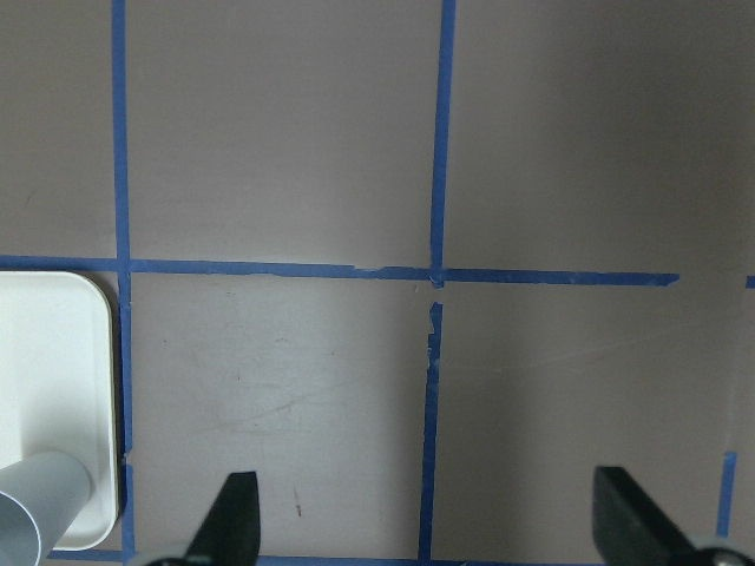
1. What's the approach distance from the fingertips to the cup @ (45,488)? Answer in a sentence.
To be level with the cup @ (45,488), the gripper must still advance 0.209 metres.
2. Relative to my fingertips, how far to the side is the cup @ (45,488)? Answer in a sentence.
For the fingers to line up with the cup @ (45,488), the hand should shift 0.249 metres to the left.
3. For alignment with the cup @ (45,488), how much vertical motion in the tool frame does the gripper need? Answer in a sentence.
In end-effector coordinates, the vertical delta from the gripper's pointing axis to the cup @ (45,488) is 0.110 metres down.
